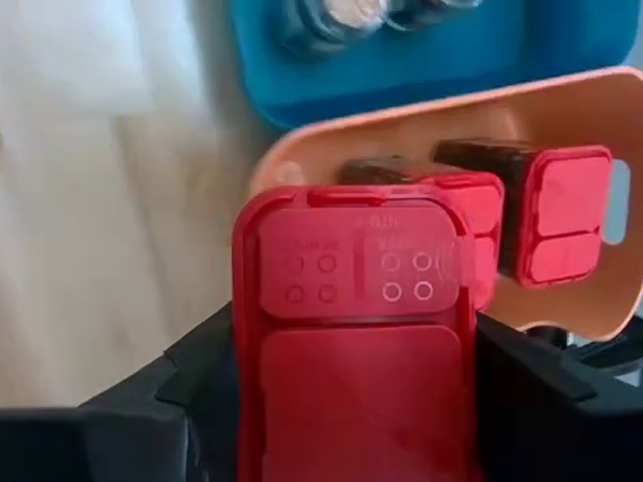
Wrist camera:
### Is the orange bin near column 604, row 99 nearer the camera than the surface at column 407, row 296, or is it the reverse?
the surface at column 407, row 296

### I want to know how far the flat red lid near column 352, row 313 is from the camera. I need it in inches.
3.2 in

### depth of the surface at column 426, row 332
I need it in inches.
3.2 in

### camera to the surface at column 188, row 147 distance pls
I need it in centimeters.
22.7 cm

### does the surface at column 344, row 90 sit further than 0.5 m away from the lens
no

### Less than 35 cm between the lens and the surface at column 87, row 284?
yes

